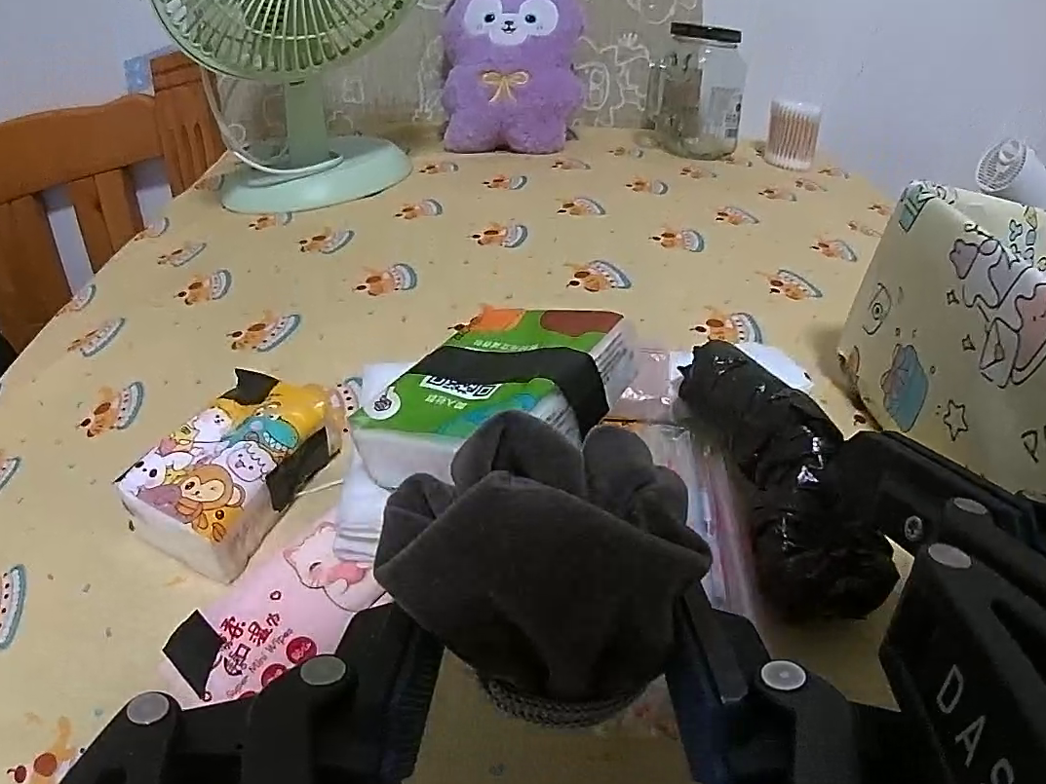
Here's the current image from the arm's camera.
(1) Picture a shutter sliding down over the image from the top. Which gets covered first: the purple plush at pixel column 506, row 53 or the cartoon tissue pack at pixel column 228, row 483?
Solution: The purple plush.
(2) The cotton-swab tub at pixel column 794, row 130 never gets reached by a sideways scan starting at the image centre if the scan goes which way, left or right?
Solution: Left.
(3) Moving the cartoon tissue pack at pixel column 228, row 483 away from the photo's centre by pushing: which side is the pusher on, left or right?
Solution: Right.
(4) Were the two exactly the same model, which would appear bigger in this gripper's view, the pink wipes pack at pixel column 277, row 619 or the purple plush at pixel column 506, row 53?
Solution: The pink wipes pack.
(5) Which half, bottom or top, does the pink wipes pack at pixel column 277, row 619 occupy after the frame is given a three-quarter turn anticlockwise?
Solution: Top.
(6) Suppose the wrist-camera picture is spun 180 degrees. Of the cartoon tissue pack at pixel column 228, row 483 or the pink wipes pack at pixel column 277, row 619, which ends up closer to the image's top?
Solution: The pink wipes pack.
